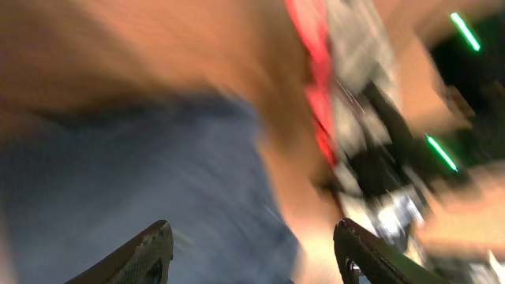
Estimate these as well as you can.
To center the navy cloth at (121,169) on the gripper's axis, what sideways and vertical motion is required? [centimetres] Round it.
left: 12 centimetres and down: 5 centimetres
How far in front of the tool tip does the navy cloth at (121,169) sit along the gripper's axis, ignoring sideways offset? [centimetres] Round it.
approximately 12 centimetres
